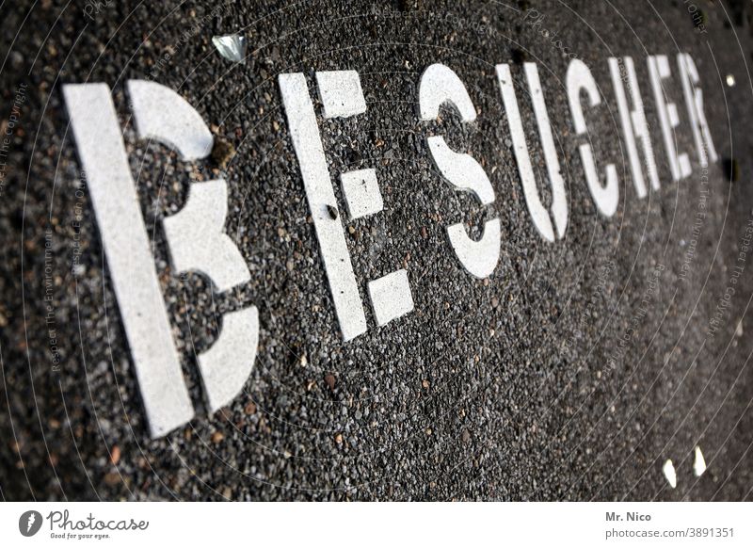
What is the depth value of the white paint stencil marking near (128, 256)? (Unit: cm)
About 75.7 cm from the camera.
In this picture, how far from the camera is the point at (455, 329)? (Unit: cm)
Estimated at 94.8 cm.
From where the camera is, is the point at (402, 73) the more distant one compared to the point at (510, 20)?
no
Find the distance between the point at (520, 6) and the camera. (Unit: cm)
110.6 cm, roughly.
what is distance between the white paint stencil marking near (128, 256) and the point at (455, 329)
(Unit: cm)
Close to 33.2 cm.
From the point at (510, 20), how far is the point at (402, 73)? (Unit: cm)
Roughly 20.8 cm in a straight line.
